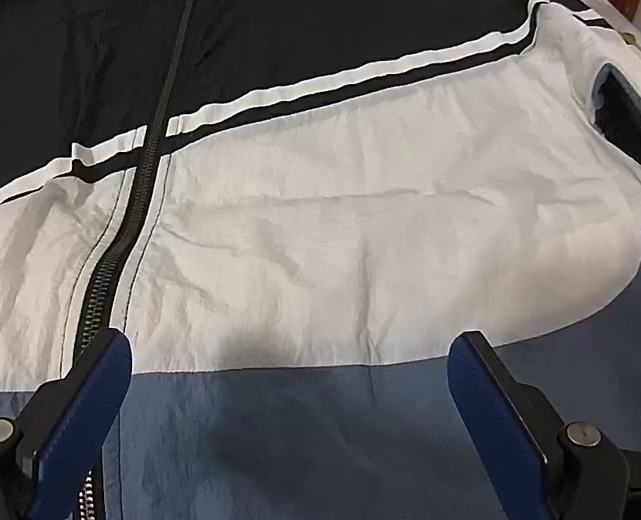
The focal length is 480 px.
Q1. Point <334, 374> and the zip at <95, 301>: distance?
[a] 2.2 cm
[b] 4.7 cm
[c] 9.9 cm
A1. c

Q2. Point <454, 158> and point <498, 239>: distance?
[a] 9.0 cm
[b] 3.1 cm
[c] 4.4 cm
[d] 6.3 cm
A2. d

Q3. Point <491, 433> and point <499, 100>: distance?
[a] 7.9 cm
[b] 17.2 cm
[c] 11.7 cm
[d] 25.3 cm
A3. d

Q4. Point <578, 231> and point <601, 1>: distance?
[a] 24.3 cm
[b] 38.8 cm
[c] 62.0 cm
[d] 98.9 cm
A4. b

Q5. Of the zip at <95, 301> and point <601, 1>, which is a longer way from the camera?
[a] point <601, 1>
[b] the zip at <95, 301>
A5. a

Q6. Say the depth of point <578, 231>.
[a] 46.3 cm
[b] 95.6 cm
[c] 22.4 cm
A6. c

